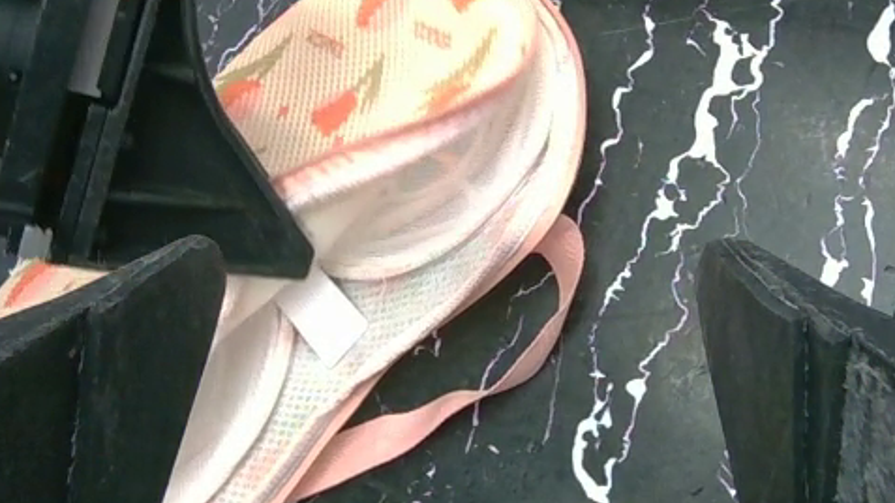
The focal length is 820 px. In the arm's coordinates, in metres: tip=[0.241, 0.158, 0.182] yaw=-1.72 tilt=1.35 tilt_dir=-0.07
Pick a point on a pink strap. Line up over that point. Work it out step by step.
Pink strap: pixel (381, 438)
Going straight down, the gripper lands at: (623, 404)
Offset right in the picture ≈ -0.093 m
Offset up in the picture ≈ -0.008 m
Picture right, in the arm's axes = (cos(yaw), sin(yaw)) = (cos(-1.72), sin(-1.72)) = (-0.149, -0.989)
Picture up, in the arm's axes = (-sin(yaw), cos(yaw)) = (0.989, -0.149)
Move = offset right × picture right + offset up × picture up = -0.093 × (-0.149, -0.989) + (-0.008) × (0.989, -0.149) = (0.006, 0.093) m
Target = tip + move = (0.241, 0.158) + (0.006, 0.093) = (0.247, 0.251) m
Distance to move = √(0.006² + 0.093²) = 0.093 m
Lined up before moving (within 0.02 m)? 0.093 ≥ 0.02, so no
